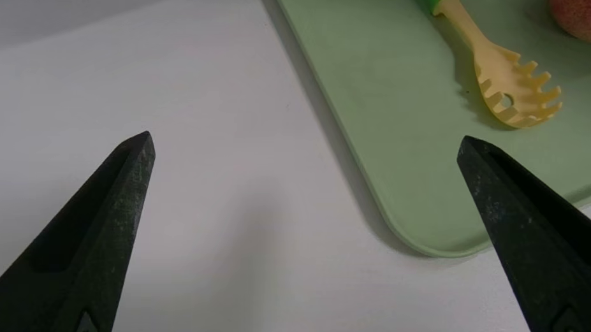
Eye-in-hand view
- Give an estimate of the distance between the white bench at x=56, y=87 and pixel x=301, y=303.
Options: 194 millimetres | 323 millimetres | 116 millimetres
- 194 millimetres
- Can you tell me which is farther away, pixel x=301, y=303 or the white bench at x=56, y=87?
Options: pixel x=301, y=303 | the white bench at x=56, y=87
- the white bench at x=56, y=87
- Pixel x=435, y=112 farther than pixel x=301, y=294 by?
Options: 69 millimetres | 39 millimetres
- 39 millimetres
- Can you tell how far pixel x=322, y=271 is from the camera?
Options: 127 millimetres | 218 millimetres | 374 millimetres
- 218 millimetres
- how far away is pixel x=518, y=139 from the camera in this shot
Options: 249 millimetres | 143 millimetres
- 249 millimetres
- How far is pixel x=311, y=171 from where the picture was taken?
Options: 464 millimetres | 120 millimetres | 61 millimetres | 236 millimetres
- 236 millimetres
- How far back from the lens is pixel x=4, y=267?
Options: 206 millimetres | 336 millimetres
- 206 millimetres
